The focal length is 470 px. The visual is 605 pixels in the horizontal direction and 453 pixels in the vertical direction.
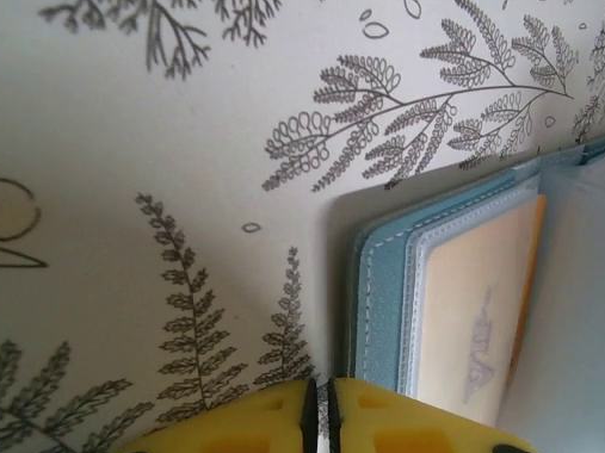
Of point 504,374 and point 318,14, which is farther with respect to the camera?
point 504,374

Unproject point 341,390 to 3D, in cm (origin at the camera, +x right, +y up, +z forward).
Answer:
(0.7, -2.9, 8.1)

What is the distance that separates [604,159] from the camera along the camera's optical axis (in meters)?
0.14

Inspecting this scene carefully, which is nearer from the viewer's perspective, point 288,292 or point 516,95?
point 288,292

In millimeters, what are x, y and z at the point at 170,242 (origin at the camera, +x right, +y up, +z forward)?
(-18, -2, 65)

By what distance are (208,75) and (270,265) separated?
0.104 feet

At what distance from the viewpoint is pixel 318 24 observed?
0.232ft

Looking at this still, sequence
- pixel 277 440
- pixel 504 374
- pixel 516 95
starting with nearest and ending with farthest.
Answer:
pixel 277 440, pixel 516 95, pixel 504 374

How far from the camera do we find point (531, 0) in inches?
4.22

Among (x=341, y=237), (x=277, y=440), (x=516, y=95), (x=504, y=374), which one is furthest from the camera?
(x=504, y=374)

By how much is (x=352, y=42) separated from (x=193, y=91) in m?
0.03

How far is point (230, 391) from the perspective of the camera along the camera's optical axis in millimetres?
80

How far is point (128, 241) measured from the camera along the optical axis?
0.200ft

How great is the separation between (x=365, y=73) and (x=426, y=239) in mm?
33

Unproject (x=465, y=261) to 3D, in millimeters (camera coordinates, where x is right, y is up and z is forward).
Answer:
(35, -8, 100)

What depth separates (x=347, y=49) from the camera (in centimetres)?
7.6

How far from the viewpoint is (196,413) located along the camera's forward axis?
0.251 ft

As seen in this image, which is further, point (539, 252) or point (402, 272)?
point (539, 252)

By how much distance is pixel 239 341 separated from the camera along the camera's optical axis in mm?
78

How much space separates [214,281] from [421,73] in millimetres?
56

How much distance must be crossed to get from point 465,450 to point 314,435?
0.03 metres

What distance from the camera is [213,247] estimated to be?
0.07 meters

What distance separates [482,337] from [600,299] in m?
0.03
